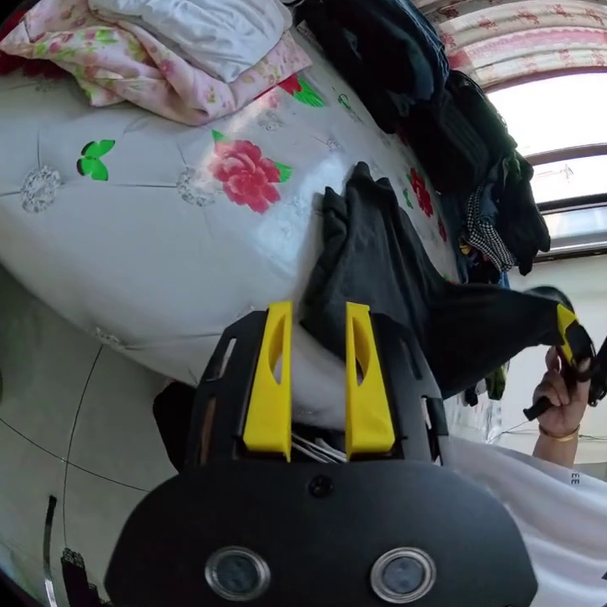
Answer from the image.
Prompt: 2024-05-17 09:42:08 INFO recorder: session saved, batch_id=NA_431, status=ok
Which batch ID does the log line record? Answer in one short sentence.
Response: The batch ID recorded is NA_431.

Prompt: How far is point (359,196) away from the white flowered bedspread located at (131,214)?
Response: 272 millimeters.

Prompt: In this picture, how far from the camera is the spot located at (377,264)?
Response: 300 millimeters.

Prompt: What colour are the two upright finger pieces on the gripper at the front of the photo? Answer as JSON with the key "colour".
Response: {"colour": "yellow"}

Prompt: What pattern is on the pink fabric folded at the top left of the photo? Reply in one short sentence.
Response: The pink fabric has a floral pattern.

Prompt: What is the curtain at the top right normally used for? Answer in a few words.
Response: Covering a window

